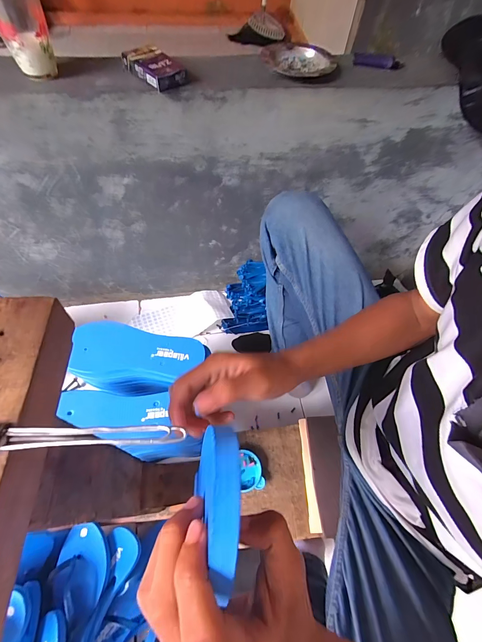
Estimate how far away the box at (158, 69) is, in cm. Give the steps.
Endpoints: (126, 50), (180, 86)
Real span ≈ 9.9 cm
Span in the image = √((180 - 126)² + (86 - 50)²) = 65 px
Focal length ≈ 300 px
Distance = focal length · real span / span in the image = 300 · 9.9 / 65 = 45.7 cm
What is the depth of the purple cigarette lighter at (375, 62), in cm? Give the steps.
Endpoints: (352, 58), (404, 64)
Real span ≈ 8.8 cm
Span in the image = √((404 - 352)² + (64 - 58)²) = 52 px
Distance = focal length · real span / span in the image = 300 · 8.8 / 52 = 50.8 cm
